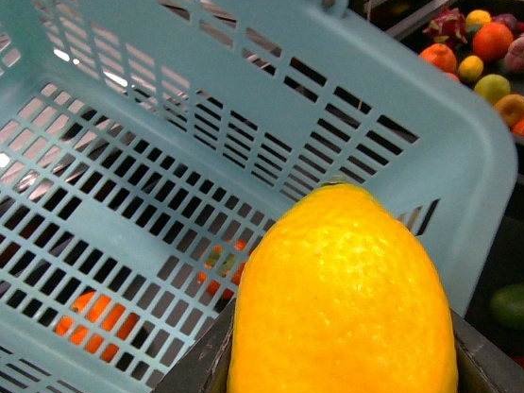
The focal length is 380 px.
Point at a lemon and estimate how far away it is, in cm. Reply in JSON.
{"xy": [470, 68], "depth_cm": 95.3}
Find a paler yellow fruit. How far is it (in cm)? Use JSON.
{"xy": [343, 356], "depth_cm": 6.5}
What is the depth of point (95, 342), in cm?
31.8
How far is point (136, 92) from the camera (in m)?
0.319
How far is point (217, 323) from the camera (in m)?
0.078
